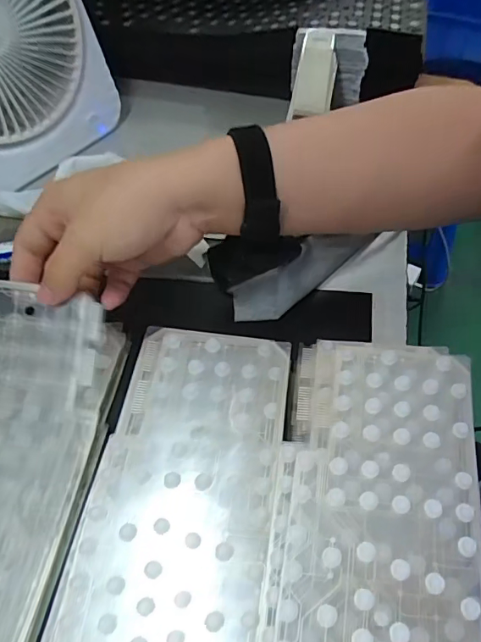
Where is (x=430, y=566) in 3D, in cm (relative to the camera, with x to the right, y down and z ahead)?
(10.6, 13.7, 23.6)

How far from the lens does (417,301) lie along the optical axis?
3.043 ft

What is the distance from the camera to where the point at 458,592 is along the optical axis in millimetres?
228

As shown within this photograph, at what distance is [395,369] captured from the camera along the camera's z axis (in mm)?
307

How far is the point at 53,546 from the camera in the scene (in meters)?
0.29

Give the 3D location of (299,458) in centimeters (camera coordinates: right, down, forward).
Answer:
(3.8, 8.6, 28.0)

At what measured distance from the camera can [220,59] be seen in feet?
1.87

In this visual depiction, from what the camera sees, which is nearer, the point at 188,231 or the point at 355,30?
the point at 188,231

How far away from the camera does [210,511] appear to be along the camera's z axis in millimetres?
282

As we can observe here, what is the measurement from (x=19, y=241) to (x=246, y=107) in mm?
339

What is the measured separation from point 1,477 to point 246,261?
21.8 centimetres

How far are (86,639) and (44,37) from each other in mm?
472

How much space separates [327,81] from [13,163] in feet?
1.01

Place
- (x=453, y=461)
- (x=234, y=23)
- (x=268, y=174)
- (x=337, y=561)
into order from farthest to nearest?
(x=234, y=23)
(x=268, y=174)
(x=453, y=461)
(x=337, y=561)

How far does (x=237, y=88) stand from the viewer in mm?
586

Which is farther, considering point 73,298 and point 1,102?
point 1,102

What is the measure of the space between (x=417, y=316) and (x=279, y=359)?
0.70 meters

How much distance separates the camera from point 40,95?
0.49 metres

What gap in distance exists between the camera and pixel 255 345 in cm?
35.0

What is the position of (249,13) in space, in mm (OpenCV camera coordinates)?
(19, -334, 570)

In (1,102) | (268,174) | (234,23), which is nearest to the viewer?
(268,174)

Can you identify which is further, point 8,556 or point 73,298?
point 73,298

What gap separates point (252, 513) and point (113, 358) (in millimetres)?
163
